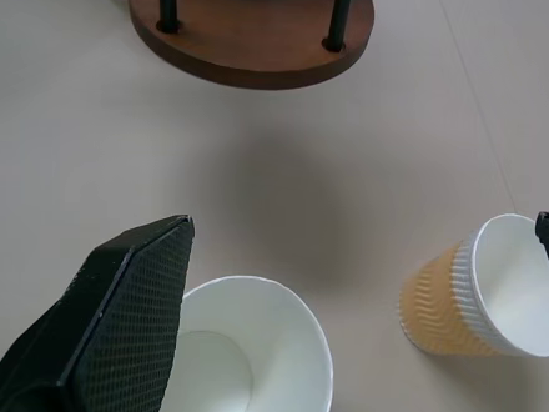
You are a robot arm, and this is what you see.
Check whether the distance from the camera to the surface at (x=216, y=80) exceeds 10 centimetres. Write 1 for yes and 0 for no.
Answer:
1
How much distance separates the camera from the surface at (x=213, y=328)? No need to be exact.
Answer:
It's about 26 centimetres away.
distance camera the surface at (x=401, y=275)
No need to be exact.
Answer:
Around 32 centimetres.
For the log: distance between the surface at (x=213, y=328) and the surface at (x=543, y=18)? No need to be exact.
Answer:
Around 47 centimetres, point to point.
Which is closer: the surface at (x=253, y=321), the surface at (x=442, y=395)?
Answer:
The surface at (x=253, y=321) sits closer.
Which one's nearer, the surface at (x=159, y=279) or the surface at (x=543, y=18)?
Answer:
The surface at (x=159, y=279) sits closer.
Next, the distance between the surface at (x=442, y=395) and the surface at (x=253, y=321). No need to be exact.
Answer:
About 15 centimetres apart.
